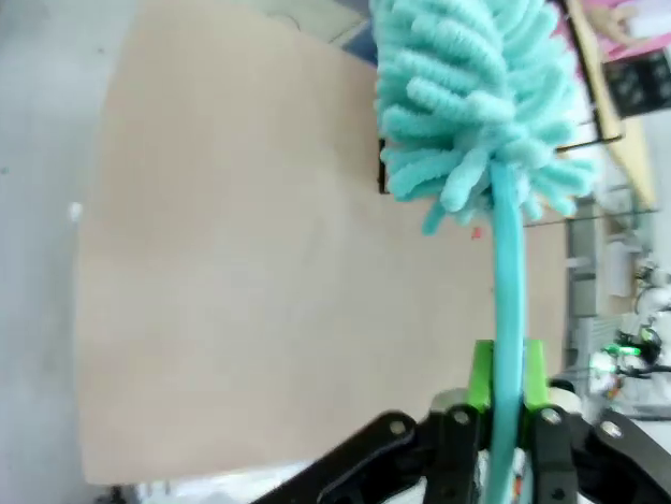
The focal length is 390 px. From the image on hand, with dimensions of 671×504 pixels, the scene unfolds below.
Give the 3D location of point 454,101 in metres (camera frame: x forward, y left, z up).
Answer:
(0.120, -0.040, 0.051)

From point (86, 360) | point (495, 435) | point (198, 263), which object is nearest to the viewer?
point (495, 435)

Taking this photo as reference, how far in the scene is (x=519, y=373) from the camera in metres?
0.109

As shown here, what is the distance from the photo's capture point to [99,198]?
0.355m

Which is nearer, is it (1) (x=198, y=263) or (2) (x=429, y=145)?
(2) (x=429, y=145)

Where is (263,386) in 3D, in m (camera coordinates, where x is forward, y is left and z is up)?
(0.499, 0.099, -0.182)

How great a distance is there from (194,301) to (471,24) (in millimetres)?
412

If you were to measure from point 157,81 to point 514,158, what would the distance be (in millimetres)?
452

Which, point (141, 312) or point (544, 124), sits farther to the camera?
point (141, 312)

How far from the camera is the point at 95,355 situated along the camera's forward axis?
32.9 centimetres

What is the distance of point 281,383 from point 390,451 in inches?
18.26

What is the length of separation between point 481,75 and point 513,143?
27 millimetres

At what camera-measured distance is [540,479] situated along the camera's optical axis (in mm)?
69

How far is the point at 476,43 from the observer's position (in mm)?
115

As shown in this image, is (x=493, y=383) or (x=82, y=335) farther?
(x=82, y=335)

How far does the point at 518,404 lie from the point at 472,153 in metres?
0.085

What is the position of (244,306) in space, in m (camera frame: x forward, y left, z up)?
(0.497, 0.120, -0.071)

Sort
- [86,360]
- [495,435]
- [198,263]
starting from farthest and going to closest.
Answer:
1. [198,263]
2. [86,360]
3. [495,435]

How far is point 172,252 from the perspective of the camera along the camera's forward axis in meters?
0.421

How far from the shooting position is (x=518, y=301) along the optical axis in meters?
0.115

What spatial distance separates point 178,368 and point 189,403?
4.5cm

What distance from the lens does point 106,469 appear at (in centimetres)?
30.7

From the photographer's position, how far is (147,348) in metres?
0.378
